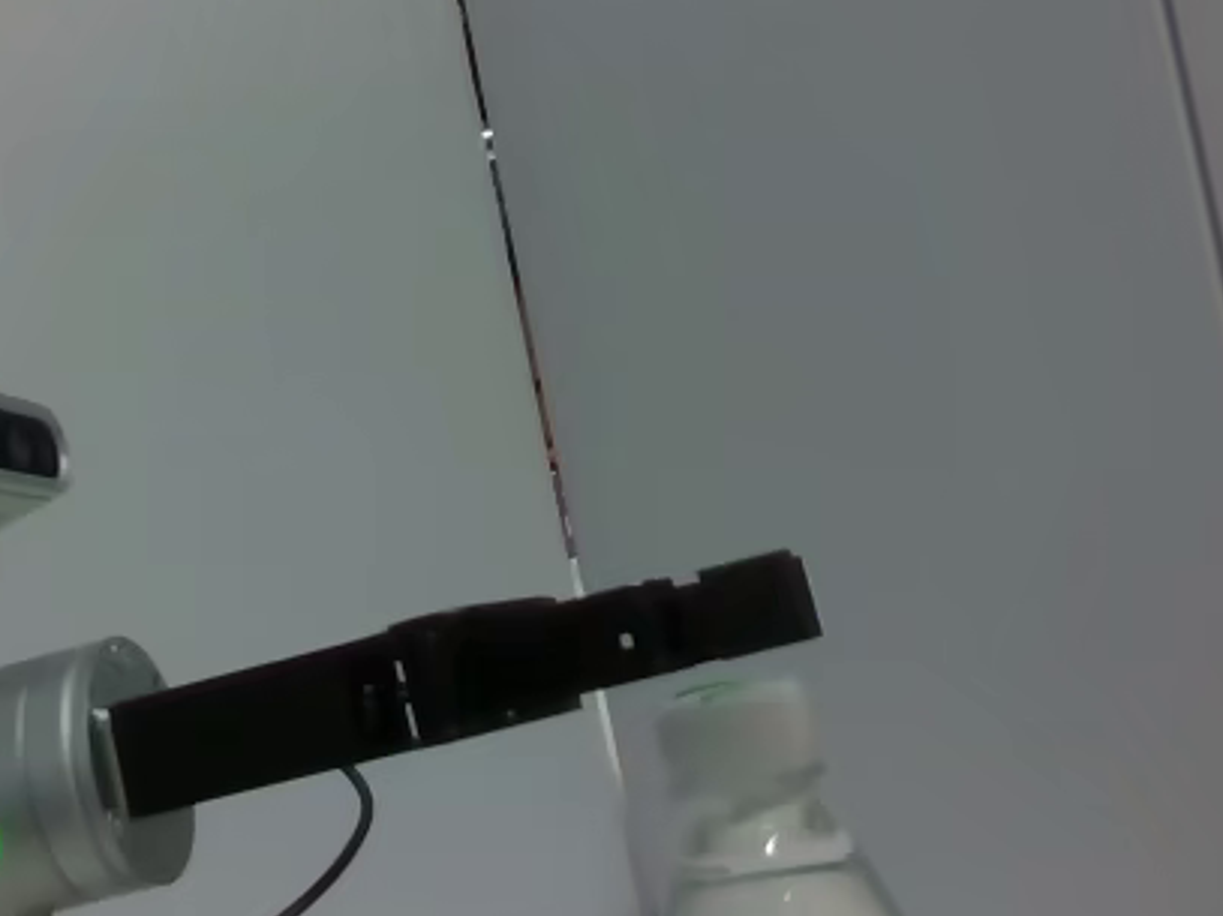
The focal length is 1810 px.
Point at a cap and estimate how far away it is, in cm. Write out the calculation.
Position in the image: (731, 734)
Opposite edges: (662, 753), (808, 717)
Size in pixels = √((808 − 662)² + (753 − 717)²) = 150 px
Physical size ≈ 3.2 cm
Distance from the camera = focal length × physical size / size in pixels = 1810 × 3.2 / 150 = 38.6 cm
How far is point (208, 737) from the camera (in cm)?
36.7
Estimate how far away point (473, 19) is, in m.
0.92
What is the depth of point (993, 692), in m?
0.68
